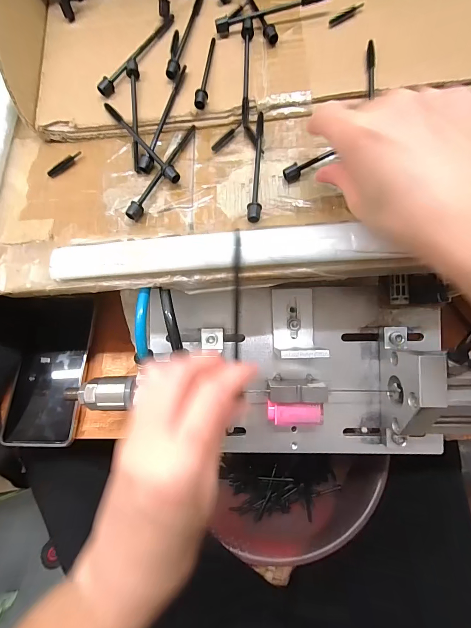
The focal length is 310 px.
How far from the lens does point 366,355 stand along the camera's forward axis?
0.952ft

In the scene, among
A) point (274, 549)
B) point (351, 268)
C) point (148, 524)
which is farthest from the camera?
point (274, 549)

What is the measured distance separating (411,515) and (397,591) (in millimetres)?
90

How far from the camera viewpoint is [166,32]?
0.910ft

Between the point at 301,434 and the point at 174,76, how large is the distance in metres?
0.34

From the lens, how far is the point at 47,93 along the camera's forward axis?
0.28m

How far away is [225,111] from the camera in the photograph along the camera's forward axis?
0.856ft

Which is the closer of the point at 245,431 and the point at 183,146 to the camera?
the point at 183,146

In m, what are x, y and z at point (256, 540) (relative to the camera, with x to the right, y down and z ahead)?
(0.033, 0.347, 0.468)

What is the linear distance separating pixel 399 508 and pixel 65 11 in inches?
27.36

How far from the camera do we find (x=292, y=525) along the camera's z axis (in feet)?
1.57

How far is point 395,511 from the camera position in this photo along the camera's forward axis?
430 mm

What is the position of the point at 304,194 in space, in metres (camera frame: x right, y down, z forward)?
(0.054, -0.093, 0.238)

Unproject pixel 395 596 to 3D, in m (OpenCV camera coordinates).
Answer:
(0.203, 0.359, 0.388)

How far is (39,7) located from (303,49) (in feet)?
0.84

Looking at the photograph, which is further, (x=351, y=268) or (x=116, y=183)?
(x=116, y=183)

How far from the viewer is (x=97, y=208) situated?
254 mm

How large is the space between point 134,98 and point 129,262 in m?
0.15

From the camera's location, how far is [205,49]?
0.885 feet

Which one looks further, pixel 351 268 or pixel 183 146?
pixel 183 146

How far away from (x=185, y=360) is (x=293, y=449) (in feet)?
0.61

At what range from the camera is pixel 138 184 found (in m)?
0.26

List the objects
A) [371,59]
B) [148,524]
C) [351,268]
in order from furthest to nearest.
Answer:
[371,59], [351,268], [148,524]
